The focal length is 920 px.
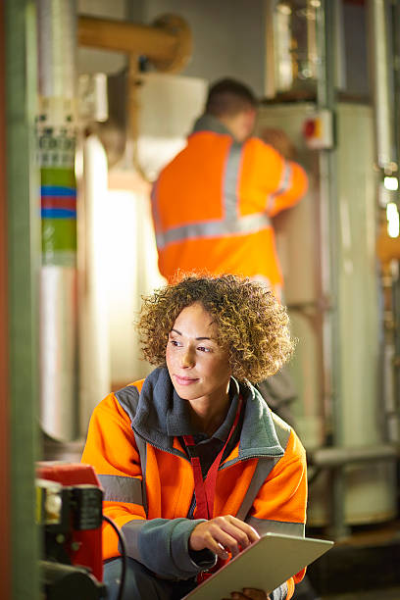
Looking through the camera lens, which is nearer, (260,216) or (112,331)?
(260,216)

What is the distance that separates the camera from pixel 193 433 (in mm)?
2371

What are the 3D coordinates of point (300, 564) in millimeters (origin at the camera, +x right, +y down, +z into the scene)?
(239, 628, 2191)

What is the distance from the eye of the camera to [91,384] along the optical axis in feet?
14.6

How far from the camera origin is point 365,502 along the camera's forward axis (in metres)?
4.82

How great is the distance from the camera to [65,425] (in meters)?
4.04

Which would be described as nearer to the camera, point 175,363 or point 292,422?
point 175,363

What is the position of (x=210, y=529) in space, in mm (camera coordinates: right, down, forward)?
(23, 519, 2084)

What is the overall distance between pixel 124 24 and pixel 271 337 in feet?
9.80

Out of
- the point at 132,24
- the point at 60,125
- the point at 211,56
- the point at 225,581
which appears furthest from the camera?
the point at 211,56

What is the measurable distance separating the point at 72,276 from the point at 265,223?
3.47 feet

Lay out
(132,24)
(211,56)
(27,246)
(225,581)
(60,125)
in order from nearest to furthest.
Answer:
(27,246) → (225,581) → (60,125) → (132,24) → (211,56)

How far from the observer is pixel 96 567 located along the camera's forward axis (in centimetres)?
190

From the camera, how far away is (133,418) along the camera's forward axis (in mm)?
2316

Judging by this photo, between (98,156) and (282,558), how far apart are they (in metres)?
2.90

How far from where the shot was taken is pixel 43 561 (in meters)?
1.83

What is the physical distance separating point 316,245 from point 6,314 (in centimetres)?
339

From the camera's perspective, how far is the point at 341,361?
4785mm

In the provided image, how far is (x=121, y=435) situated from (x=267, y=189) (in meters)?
2.46

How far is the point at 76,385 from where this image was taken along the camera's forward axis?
4137 mm

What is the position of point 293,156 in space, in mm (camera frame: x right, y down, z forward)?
(488, -748, 4805)

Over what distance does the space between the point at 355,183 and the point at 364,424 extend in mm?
1259

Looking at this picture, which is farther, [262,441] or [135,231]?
[135,231]
